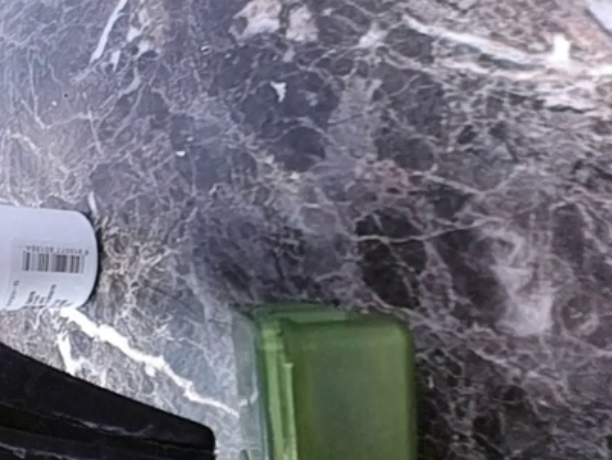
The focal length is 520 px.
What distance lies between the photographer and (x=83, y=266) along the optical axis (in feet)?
0.501

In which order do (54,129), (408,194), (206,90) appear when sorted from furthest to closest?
(54,129)
(206,90)
(408,194)

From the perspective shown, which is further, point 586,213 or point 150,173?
point 150,173

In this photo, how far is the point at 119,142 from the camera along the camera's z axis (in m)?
0.156

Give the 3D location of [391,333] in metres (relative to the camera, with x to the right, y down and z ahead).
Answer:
(0.013, 0.015, 0.076)

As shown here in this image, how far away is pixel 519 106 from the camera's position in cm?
8.6

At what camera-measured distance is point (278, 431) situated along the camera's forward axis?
0.232ft

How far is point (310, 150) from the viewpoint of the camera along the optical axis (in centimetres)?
11.2

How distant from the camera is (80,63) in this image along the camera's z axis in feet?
0.577

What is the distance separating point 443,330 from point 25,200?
179 mm

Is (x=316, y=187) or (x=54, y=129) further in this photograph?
(x=54, y=129)

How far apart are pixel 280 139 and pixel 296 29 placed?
1.05 inches

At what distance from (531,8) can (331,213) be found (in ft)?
0.188

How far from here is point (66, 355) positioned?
6.75 inches

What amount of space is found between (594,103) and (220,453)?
11.6 centimetres

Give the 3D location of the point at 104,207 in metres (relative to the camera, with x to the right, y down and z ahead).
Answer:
(-0.064, -0.008, 0.159)

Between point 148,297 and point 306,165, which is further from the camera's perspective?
point 148,297

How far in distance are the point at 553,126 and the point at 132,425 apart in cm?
8.1

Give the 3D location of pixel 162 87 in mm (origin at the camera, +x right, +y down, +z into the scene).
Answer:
(-42, -41, 144)

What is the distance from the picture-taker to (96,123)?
0.165m

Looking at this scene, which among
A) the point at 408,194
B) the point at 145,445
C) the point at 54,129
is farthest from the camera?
the point at 54,129

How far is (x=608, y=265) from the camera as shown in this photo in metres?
0.076

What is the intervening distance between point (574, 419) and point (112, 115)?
0.153 meters
